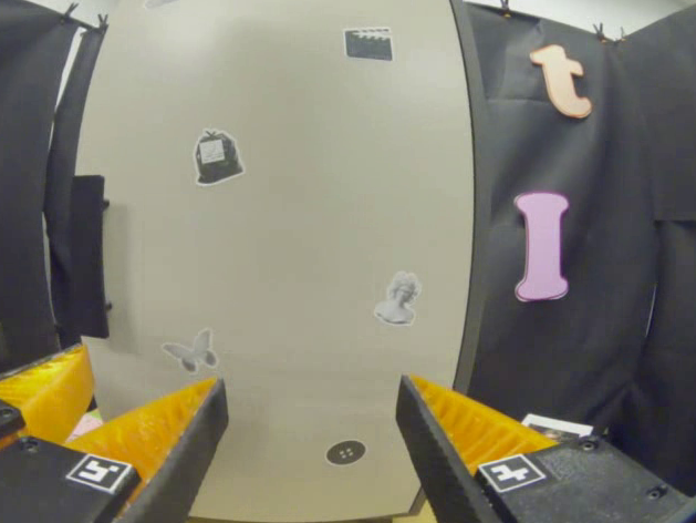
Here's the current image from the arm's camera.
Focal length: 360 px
- What's the depth to the spot at <529, 170>? I need it in millimetres. Digits only.
= 768
- What is the true 3D distance from the spot at <533, 176> to the spot at <579, 329>? I need it in millimetres. Digits only.
= 447
- Tell me how far into the scene the spot at <579, 329> sits, measured from the camera. I need it in millimetres. Digits only.
= 757
- Camera distance of the spot at <517, 154>? I need it in millimetres. Digits only.
= 765
- The spot at <533, 176> is how far from the camera? I need it in millimetres. Digits only.
= 766
- Looking at this photo, is the spot at <485, 44> or the spot at <253, 182> farther from where the picture was taken?
= spot at <485, 44>
- please estimate depth for the spot at <521, 39>
I need it in millimetres. Digits only.
= 738
